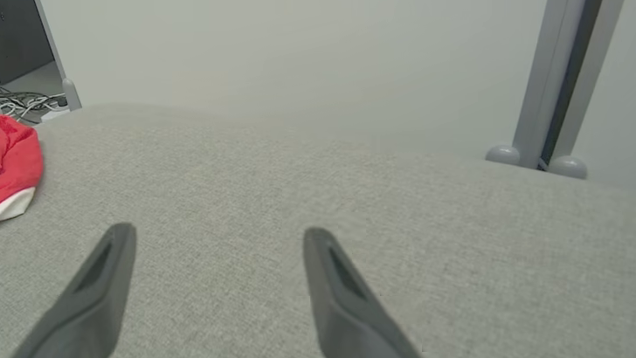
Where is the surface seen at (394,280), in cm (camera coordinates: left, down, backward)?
(-3.7, 5.1, -22.4)

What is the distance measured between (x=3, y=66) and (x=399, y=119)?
73.57 inches

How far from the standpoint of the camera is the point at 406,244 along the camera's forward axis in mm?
251

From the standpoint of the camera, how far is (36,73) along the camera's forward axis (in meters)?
2.001

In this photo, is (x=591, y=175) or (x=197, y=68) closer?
(x=591, y=175)

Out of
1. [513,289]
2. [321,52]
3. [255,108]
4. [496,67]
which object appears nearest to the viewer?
[513,289]

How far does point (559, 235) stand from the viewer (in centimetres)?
26.5

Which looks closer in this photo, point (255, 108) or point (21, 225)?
point (21, 225)

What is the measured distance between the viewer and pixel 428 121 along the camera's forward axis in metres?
0.646

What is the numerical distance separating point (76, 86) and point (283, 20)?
2.168 ft

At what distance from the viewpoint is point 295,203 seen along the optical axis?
0.950ft

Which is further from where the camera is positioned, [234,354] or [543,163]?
[543,163]

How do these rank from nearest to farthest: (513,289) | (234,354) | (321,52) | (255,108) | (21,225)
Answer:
(234,354) < (513,289) < (21,225) < (321,52) < (255,108)

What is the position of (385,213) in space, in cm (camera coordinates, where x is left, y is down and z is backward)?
(-4.0, 2.2, -27.9)

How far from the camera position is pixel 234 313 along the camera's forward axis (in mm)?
201

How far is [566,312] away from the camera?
21.0 centimetres

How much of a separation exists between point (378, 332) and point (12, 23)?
7.359ft

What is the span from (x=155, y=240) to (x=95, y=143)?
20.3cm

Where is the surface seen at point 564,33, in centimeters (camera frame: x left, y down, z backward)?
(-26.5, -15.8, -54.2)

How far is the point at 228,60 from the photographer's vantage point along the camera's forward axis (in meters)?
0.760

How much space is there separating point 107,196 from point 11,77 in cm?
197.1

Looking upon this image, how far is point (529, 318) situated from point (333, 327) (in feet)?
0.507

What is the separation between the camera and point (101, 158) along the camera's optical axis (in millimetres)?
359
